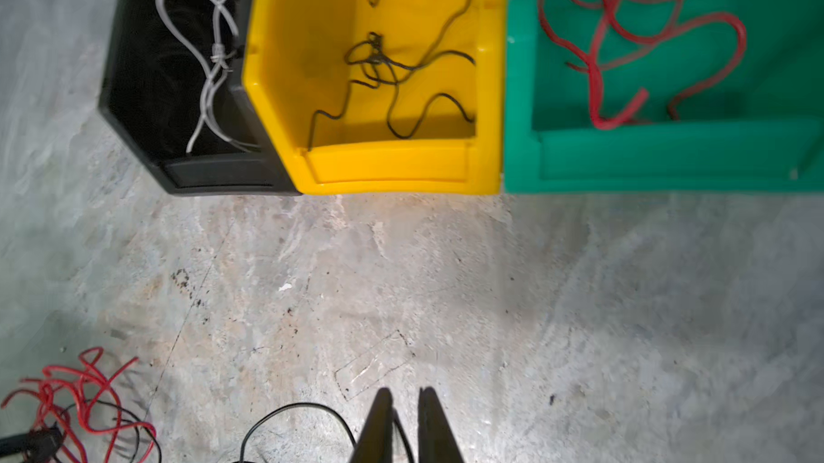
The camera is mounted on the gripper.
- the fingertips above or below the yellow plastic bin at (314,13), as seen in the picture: below
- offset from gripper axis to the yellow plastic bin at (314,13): 2.0 inches left, 4.5 inches up
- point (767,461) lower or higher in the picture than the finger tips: lower
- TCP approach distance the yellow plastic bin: 6.2 inches
